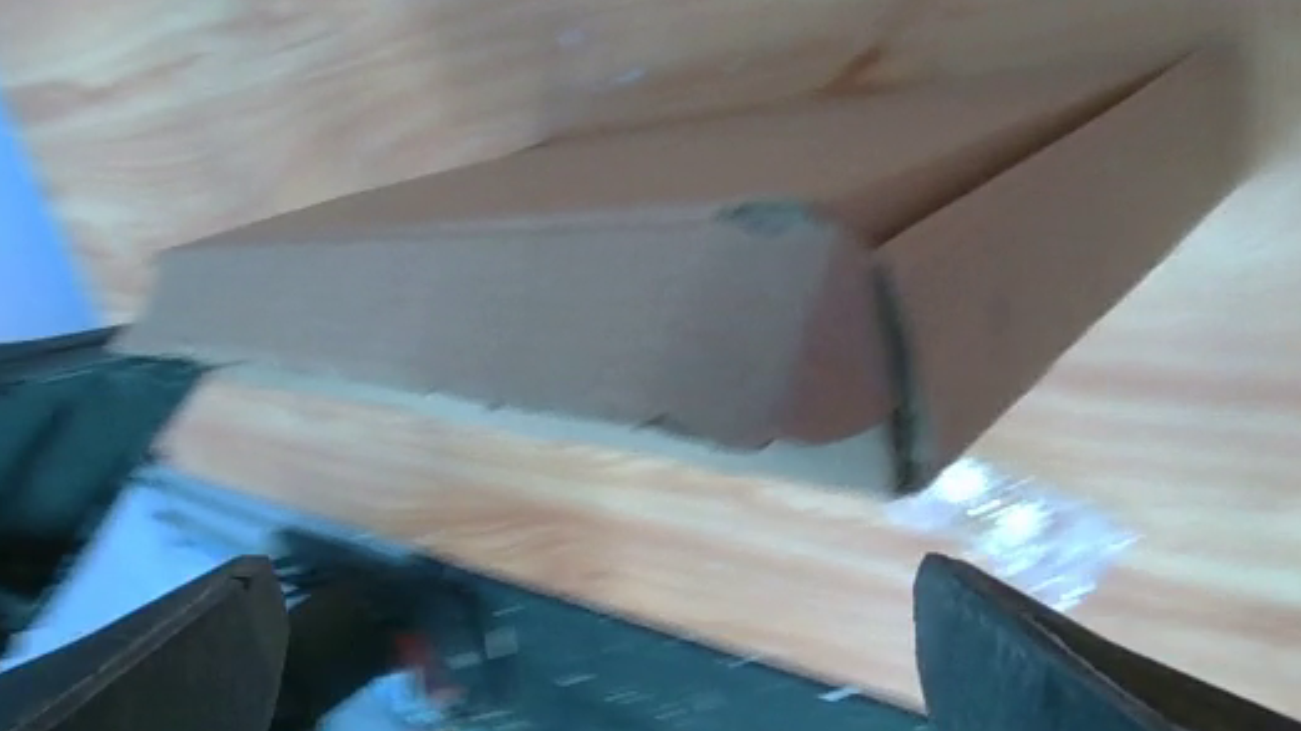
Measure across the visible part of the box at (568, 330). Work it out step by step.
Actual size ≈ 18.2 cm
Edges: (219, 374), (1162, 257)
Size in the image = √((1162 - 219)² + (374 - 257)²) = 950 px
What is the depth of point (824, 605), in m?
0.360
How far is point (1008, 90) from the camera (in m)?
0.202
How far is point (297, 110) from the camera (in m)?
0.433
